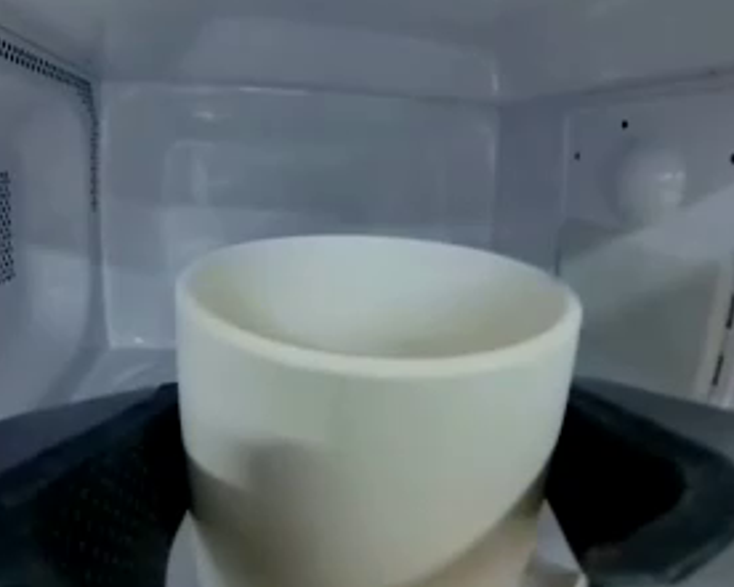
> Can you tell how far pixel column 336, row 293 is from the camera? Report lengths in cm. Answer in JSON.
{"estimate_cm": 10.1}
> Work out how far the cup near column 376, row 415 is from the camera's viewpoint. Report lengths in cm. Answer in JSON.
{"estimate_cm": 5.9}
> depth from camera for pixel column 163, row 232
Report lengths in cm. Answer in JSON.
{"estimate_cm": 25.3}
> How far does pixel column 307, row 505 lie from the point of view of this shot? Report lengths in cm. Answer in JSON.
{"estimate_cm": 6.7}
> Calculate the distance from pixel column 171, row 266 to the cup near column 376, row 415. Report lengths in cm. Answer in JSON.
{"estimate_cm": 24.7}
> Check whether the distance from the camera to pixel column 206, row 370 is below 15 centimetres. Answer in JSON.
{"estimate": true}
